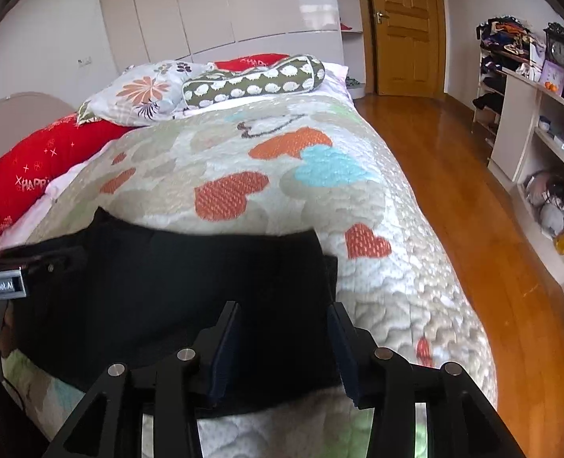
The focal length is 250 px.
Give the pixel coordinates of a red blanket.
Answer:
(49,162)

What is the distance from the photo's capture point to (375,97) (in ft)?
7.261

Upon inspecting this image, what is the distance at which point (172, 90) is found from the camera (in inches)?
27.45

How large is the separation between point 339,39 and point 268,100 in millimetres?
1663

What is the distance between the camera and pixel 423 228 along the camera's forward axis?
251 mm

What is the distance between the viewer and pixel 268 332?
14.6 centimetres

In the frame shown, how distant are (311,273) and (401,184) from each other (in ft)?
0.742

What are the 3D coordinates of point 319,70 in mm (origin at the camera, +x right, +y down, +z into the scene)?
(102, -439, 570)

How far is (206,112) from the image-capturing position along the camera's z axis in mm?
607

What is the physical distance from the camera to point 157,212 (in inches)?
11.35

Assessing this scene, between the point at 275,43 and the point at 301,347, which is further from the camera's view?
the point at 275,43

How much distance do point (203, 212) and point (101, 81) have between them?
250.7 cm

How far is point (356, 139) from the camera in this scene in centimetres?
35.7

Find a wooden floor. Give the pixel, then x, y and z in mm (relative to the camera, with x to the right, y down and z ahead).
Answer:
(475, 209), at (964, -115, 943)

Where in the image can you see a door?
(404, 34)

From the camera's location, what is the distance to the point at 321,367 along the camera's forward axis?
0.414 feet

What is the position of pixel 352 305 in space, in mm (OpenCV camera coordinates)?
(52, 56, 168)

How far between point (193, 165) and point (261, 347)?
1.002 feet

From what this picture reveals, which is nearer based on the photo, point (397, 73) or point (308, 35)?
point (308, 35)

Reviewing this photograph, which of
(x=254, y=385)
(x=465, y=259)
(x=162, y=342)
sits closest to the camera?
(x=254, y=385)
